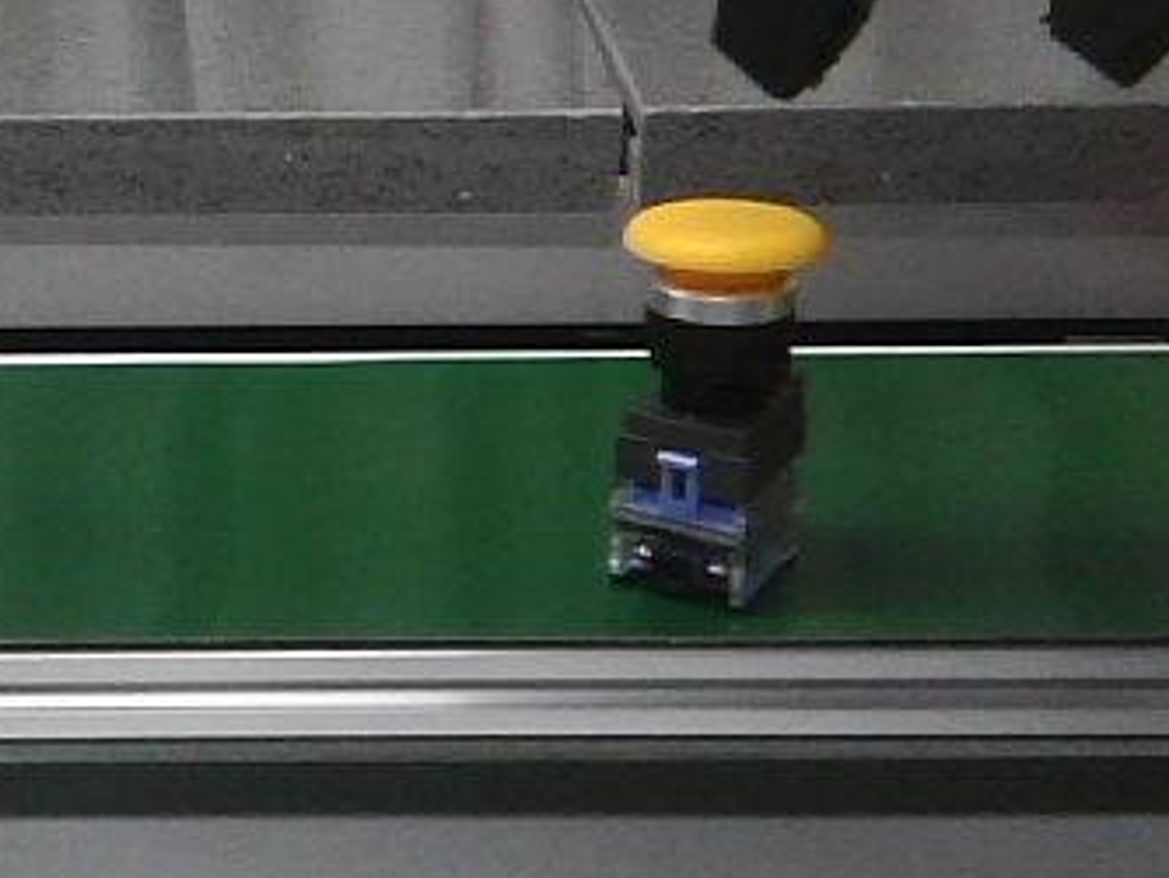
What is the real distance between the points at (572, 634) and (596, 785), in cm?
8.2
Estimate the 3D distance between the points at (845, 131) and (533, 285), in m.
0.131
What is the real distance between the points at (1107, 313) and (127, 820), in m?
0.472
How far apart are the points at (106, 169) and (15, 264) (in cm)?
6.2
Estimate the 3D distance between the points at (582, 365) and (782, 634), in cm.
14.0
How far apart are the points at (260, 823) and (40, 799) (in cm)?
5.4
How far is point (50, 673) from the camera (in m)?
0.347
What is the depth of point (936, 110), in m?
0.633
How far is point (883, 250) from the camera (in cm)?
67.4
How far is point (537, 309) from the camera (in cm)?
68.9
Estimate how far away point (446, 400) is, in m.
0.449
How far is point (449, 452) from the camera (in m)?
0.420
